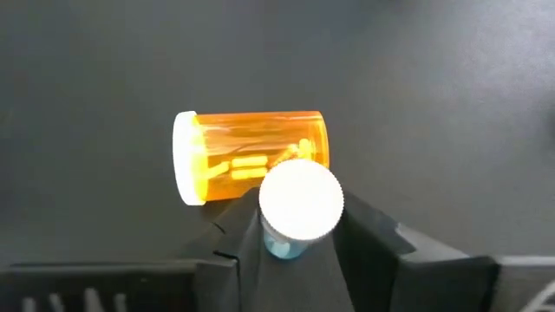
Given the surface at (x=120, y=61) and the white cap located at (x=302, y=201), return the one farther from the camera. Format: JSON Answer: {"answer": "surface at (x=120, y=61)"}
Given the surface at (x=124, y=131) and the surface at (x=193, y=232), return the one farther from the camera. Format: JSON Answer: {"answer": "surface at (x=124, y=131)"}
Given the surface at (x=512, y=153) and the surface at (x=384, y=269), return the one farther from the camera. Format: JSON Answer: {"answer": "surface at (x=512, y=153)"}
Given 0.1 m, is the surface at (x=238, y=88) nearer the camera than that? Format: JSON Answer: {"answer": false}
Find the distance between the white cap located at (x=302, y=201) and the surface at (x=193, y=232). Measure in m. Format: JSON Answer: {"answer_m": 0.081}
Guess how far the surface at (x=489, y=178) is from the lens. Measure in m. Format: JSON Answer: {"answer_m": 0.154}
